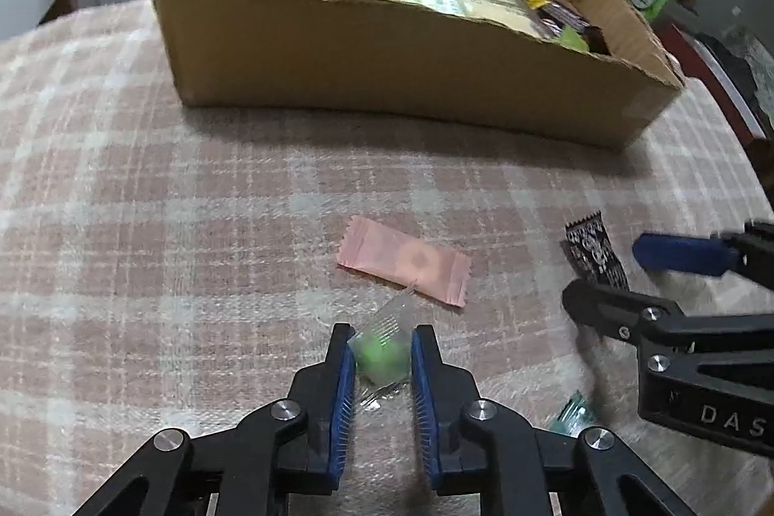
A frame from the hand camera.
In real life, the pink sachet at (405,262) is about 4.8 centimeters long.
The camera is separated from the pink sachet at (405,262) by 14.0 centimeters.
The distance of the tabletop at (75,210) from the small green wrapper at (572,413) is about 21.4 centimeters.
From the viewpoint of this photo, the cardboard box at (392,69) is 14.3 centimeters away.
